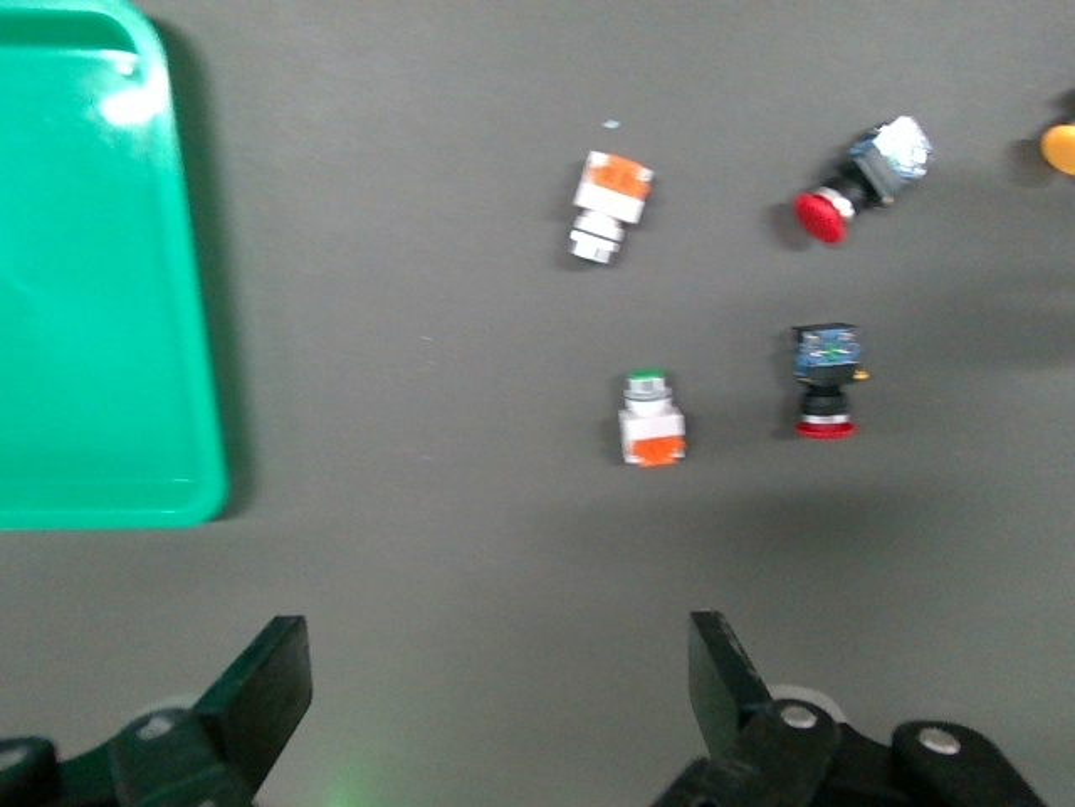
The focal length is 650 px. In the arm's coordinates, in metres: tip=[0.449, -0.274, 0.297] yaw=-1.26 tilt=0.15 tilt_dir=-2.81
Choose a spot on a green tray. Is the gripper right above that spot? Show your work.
Green tray: at (110, 429)
Where the gripper would land: (525, 397)
Offset right in the image ≈ -0.297 m
Offset up in the image ≈ -0.016 m
Image right, in the arm's axes = (cos(yaw), sin(yaw)) = (cos(-1.26), sin(-1.26)) = (0.306, -0.952)
Image up, in the arm's axes = (-sin(yaw), cos(yaw)) = (0.952, 0.306)
Move = offset right · image right + offset up · image up = -0.297 · (0.306, -0.952) + (-0.016) · (0.952, 0.306) = (-0.106, 0.278) m
Target = tip + move = (0.449, -0.274) + (-0.106, 0.278) = (0.343, 0.004) m
Length of the move = √((-0.106)² + 0.278²) = 0.298 m
Lined up (within 0.02 m)? 0.298 ≥ 0.02, so no
